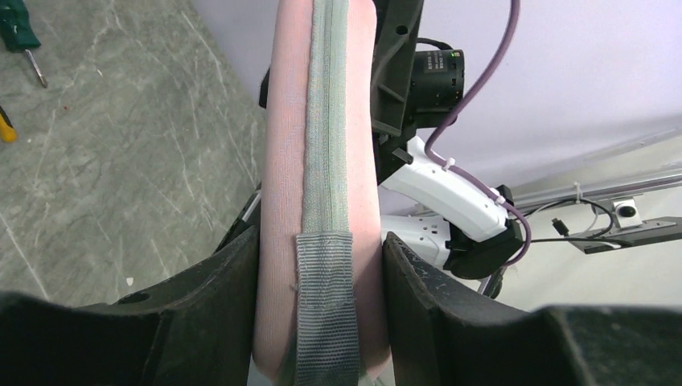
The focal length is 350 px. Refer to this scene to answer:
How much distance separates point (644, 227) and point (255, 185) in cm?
70.8

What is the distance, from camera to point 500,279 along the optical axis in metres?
0.78

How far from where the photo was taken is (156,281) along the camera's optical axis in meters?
0.44

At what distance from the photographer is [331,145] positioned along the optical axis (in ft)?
0.43

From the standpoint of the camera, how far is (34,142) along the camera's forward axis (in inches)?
14.07

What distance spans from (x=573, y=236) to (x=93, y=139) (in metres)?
0.77

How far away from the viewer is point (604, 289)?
3.483 feet

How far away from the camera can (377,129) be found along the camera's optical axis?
22.5cm

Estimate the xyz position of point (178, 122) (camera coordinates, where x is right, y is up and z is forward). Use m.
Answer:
(-0.247, 0.111, 0.530)

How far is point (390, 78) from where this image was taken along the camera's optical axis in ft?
0.73

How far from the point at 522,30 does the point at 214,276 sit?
0.66 metres

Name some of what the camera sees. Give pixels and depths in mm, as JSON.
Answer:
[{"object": "grey zip", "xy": [326, 121], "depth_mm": 135}]

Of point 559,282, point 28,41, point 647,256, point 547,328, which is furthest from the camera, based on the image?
point 559,282

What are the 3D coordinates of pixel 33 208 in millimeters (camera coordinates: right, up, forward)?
(-307, -13, 343)

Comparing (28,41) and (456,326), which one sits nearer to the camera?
(456,326)

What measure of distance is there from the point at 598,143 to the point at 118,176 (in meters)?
0.82

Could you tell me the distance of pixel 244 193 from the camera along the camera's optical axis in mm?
626

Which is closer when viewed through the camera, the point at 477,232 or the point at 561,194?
the point at 477,232
